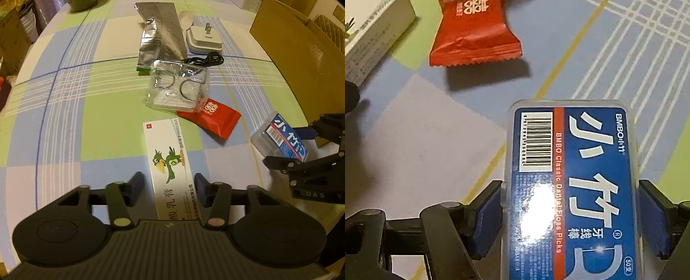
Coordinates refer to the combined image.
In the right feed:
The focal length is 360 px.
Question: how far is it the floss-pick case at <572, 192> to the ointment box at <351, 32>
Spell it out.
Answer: Fifteen centimetres

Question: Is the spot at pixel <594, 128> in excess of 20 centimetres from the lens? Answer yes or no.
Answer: No

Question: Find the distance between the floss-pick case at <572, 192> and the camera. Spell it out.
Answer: Thirteen centimetres

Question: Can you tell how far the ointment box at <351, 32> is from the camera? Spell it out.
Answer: Nineteen centimetres

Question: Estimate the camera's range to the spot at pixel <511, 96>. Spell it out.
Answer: Nineteen centimetres

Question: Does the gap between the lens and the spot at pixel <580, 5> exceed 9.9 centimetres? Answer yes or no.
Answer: Yes

